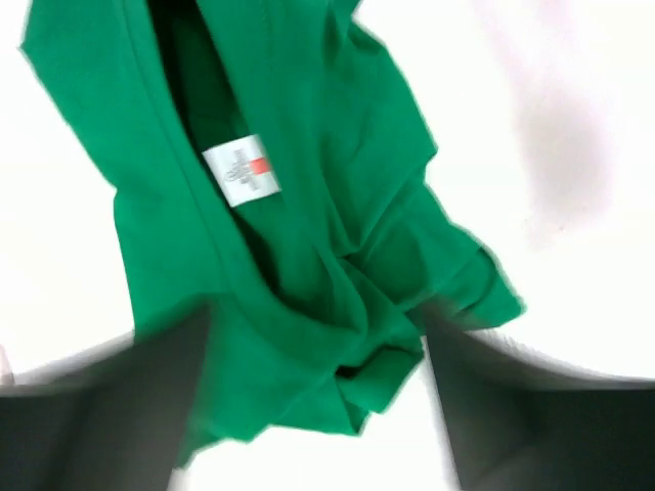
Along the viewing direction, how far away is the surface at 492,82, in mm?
253 millimeters or so.

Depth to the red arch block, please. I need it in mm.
I'd need a view that shows the red arch block, and this one doesn't.

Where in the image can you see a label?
241,170

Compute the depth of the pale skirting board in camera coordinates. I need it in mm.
I don't see a pale skirting board.

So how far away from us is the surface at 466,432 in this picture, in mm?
100 millimeters, roughly.

